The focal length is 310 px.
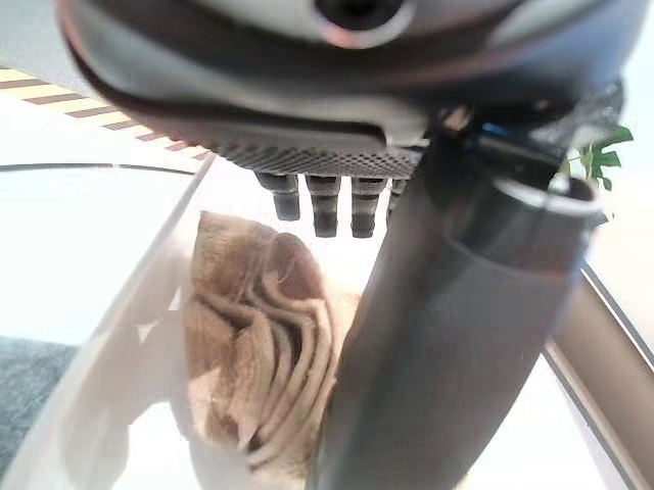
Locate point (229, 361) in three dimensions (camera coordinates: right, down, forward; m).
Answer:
(-0.042, 0.039, 0.117)

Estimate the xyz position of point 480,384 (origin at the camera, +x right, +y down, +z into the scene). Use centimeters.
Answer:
(2.7, 2.4, 6.0)

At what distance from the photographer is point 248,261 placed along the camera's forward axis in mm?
151

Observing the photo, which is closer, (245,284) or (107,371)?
(107,371)

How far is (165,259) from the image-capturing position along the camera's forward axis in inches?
5.65

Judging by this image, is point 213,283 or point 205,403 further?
point 213,283

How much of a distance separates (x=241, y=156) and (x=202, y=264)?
3.25 inches

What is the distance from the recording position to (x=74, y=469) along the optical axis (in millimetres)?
94

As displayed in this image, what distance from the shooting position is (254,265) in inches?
5.92

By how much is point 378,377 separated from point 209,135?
6.2 centimetres

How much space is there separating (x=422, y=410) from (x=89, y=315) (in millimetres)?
157

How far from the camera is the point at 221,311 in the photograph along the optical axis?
0.130m

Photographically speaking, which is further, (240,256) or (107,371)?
(240,256)

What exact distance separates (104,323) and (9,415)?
1.63 inches

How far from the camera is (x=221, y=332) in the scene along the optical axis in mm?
124

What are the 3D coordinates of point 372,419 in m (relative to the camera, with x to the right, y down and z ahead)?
(0.007, 0.035, 0.068)

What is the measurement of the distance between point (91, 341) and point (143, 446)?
0.136ft

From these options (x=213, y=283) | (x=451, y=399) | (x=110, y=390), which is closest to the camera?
(x=451, y=399)

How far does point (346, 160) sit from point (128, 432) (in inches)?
4.49

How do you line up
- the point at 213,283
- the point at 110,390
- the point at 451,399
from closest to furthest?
the point at 451,399
the point at 110,390
the point at 213,283

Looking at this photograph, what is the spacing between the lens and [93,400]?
0.103m

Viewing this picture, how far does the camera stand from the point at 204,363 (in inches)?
4.57

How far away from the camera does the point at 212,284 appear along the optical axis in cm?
14.1
